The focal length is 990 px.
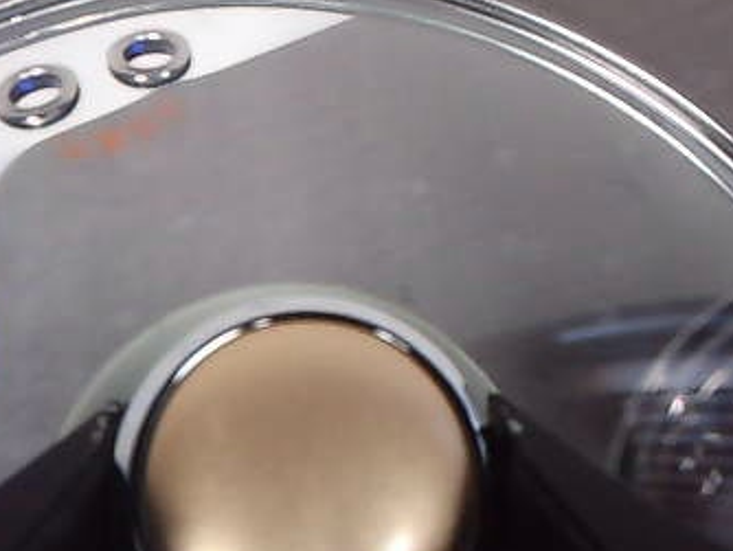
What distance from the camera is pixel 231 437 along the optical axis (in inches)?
4.27

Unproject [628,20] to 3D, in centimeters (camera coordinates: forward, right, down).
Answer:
(71.4, 18.6, -18.1)

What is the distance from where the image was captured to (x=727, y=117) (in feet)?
2.124

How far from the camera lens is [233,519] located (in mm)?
105

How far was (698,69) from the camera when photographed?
673mm

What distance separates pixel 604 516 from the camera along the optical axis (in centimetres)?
9.9

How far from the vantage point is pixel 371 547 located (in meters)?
0.105

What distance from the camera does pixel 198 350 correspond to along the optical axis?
4.44 inches

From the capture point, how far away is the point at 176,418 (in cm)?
11.0

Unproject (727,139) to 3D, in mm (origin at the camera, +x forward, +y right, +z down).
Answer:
(192, 68, -26)

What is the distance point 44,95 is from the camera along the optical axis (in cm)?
19.8
